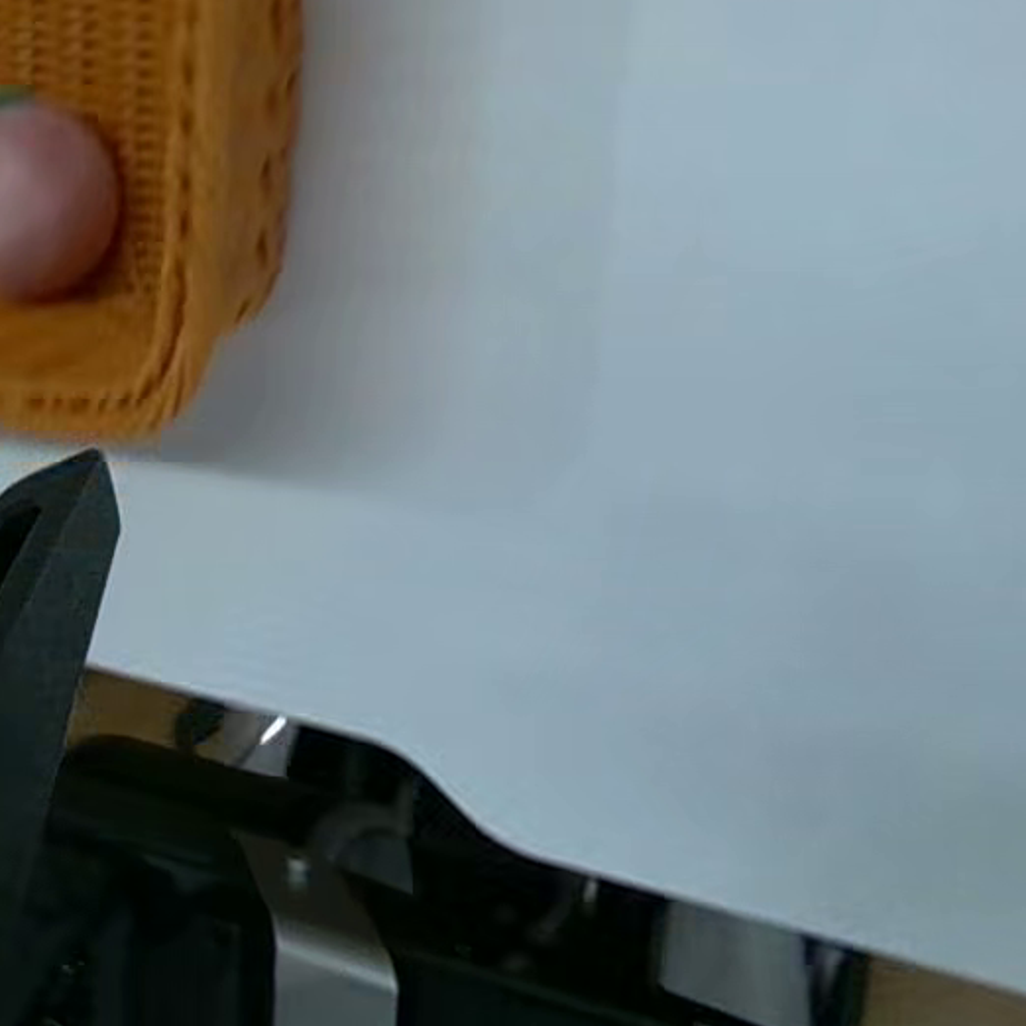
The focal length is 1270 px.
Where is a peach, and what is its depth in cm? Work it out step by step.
Position in the image: (18, 197)
Endpoints: (16, 93), (16, 301)
Size in pixels = 301 - 93 = 208 px
True size: about 6.9 cm
Depth = focal length * true size / size in pixels = 1270 * 6.9 / 208 = 42.1 cm
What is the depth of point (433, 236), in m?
0.422
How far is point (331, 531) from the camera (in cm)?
44.7
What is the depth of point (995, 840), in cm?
36.9
